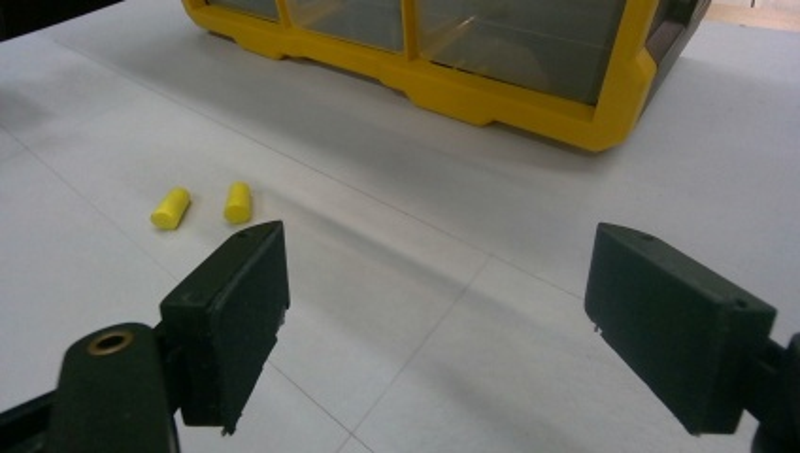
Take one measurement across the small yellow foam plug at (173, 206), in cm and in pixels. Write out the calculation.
True span ≈ 2.4 cm
Edges: (158, 227), (187, 190)
Span in the image = √((187 − 158)² + (227 − 190)²) = 47 px
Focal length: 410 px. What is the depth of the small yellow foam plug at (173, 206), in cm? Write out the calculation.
Distance from the camera = focal length × true span / span in the image = 410 × 2.4 / 47 = 20.9 cm
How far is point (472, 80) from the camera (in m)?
0.238
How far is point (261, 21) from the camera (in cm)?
33.6
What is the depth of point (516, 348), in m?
0.155
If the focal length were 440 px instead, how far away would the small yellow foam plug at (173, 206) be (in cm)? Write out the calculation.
Distance from the camera = focal length × true span / span in the image = 440 × 2.4 / 47 = 22.5 cm
